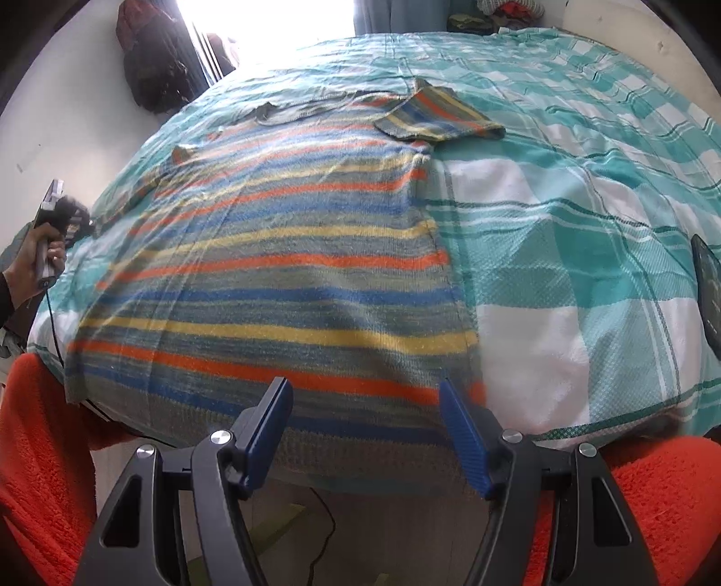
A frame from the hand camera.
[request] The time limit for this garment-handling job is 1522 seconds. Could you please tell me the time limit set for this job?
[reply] 1522 seconds
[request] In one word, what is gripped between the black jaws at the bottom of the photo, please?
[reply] Nothing
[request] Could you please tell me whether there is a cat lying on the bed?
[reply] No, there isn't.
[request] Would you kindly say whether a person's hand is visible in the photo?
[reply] Yes, a hand is visible at the left side.
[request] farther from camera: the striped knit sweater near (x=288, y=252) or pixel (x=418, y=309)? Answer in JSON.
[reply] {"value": "striped knit sweater near (x=288, y=252)"}
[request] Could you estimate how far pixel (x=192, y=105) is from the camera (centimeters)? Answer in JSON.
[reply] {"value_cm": 62.7}
